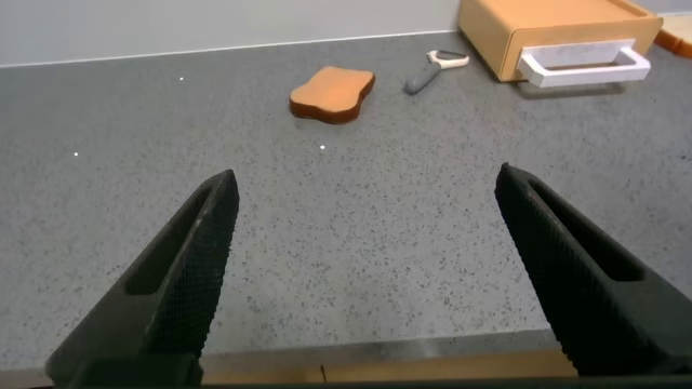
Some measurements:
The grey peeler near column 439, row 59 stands 2cm high.
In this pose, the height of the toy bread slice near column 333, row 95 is 2cm.
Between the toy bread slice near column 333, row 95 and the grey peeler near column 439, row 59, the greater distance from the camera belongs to the grey peeler.
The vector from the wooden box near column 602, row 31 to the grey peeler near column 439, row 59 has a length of 21cm.
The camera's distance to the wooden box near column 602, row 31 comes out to 45cm.
